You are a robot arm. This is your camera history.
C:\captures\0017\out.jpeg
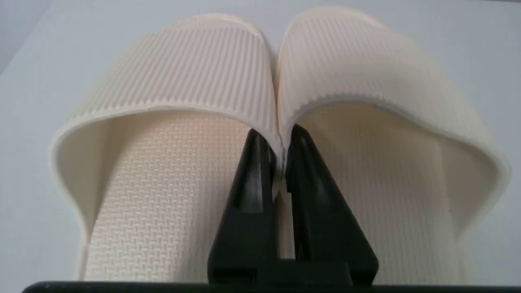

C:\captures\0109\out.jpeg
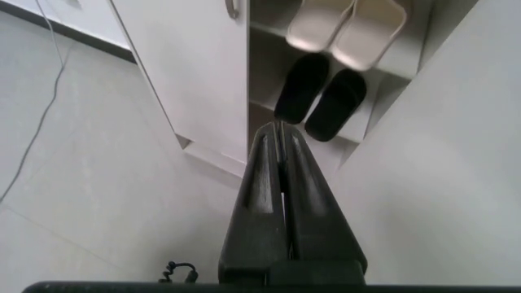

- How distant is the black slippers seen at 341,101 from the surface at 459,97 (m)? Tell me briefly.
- Approximately 0.381 meters.
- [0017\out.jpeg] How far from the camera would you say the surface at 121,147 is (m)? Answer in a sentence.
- I'd say 0.152 meters.
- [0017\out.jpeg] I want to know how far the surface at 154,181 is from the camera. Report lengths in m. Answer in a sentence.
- I'd say 0.148 meters.
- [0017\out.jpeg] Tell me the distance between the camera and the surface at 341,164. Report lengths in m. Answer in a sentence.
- The camera is 0.146 meters from the surface at 341,164.
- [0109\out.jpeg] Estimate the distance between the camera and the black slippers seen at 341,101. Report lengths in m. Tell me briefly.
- Approximately 0.689 meters.
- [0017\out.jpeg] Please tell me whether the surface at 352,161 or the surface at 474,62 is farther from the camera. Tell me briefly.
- Probably the surface at 474,62.
